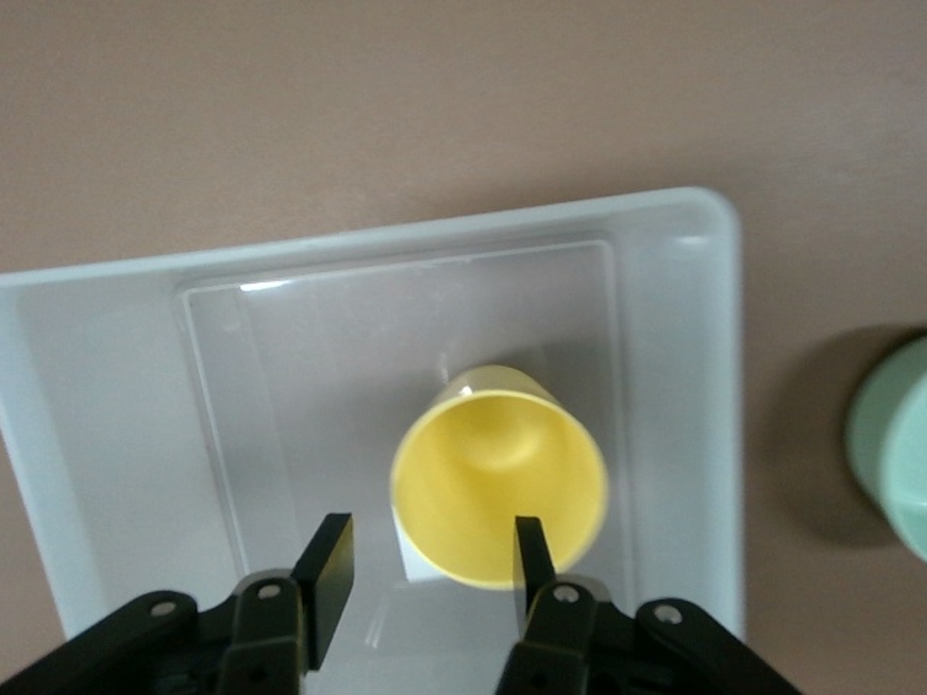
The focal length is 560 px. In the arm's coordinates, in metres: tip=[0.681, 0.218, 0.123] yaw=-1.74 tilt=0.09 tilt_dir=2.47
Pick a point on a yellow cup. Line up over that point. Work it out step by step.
Yellow cup: pixel (501, 491)
Spot straight below the gripper: (458, 435)
Gap right in the picture ≈ 0.022 m
Gap up in the picture ≈ -0.023 m
Picture right, in the arm's axes = (cos(yaw), sin(yaw)) = (cos(-1.74), sin(-1.74)) = (-0.168, -0.986)
Picture up, in the arm's axes = (-sin(yaw), cos(yaw)) = (0.986, -0.168)
Move = gap right × picture right + gap up × picture up = 0.022 × (-0.168, -0.986) + (-0.023) × (0.986, -0.168) = (-0.026, -0.018) m
New position = tip + move = (0.681, 0.218) + (-0.026, -0.018) = (0.655, 0.200) m
Length of the move = √((-0.026)² + (-0.018)²) = 0.032 m
Lined up before moving (within 0.02 m)? 0.032 ≥ 0.02, so no
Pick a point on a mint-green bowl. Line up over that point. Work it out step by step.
Mint-green bowl: pixel (891, 449)
Spot straight below the gripper: (458, 435)
Gap right in the picture ≈ 0.189 m
Gap up in the picture ≈ 0.006 m (measured in the arm's xy plane; from this camera angle, the point appears below the landing spot)
Picture right, in the arm's axes = (cos(yaw), sin(yaw)) = (cos(-1.74), sin(-1.74)) = (-0.168, -0.986)
Picture up, in the arm's axes = (-sin(yaw), cos(yaw)) = (0.986, -0.168)
Move = gap right × picture right + gap up × picture up = 0.189 × (-0.168, -0.986) + 0.006 × (0.986, -0.168) = (-0.026, -0.187) m
New position = tip + move = (0.681, 0.218) + (-0.026, -0.187) = (0.655, 0.031) m
Length of the move = √((-0.026)² + (-0.187)²) = 0.189 m
Lined up before moving (within 0.02 m)? 0.189 ≥ 0.02, so no
